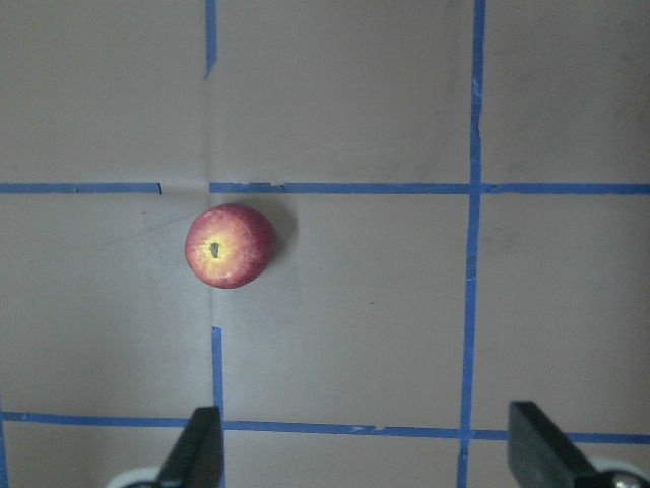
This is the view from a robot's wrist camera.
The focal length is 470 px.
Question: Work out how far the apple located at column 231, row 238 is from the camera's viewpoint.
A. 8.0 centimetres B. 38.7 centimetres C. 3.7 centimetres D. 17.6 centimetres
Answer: B. 38.7 centimetres

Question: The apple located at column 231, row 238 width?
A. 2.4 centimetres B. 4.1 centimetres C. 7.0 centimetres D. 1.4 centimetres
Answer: C. 7.0 centimetres

